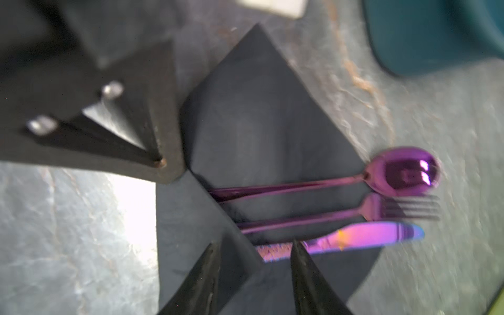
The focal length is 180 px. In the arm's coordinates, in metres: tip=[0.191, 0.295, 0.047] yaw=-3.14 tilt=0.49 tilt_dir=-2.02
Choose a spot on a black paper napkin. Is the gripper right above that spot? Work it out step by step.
Black paper napkin: at (262, 130)
Going straight down, the gripper lands at: (242, 225)
Gap right in the image ≈ 0.015 m
Gap up in the image ≈ 0.064 m
Image right, in the arm's axes = (cos(yaw), sin(yaw)) = (cos(-3.14), sin(-3.14)) = (-1.000, -0.002)
Image up, in the arm's axes = (-sin(yaw), cos(yaw)) = (0.002, -1.000)
Move = gap right * image right + gap up * image up = 0.015 * (-1.000, -0.002) + 0.064 * (0.002, -1.000) = (-0.015, -0.064) m
Target = tip + move = (0.191, 0.295) + (-0.015, -0.064) = (0.176, 0.231) m
Distance to move = sqrt((-0.015)^2 + (-0.064)^2) = 0.066 m
Lined up (within 0.02 m)? 0.066 >= 0.02, so no
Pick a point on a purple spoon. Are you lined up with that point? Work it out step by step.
Purple spoon: at (404, 172)
Going straight down, the gripper lands at: (242, 225)
Gap right in the image ≈ 0.121 m
Gap up in the image ≈ 0.034 m
Image right, in the arm's axes = (cos(yaw), sin(yaw)) = (cos(-3.14), sin(-3.14)) = (-1.000, -0.002)
Image up, in the arm's axes = (-sin(yaw), cos(yaw)) = (0.002, -1.000)
Move = gap right * image right + gap up * image up = 0.121 * (-1.000, -0.002) + 0.034 * (0.002, -1.000) = (-0.121, -0.034) m
Target = tip + move = (0.191, 0.295) + (-0.121, -0.034) = (0.070, 0.261) m
Distance to move = sqrt((-0.121)^2 + (-0.034)^2) = 0.126 m
Lined up (within 0.02 m)? 0.126 >= 0.02, so no
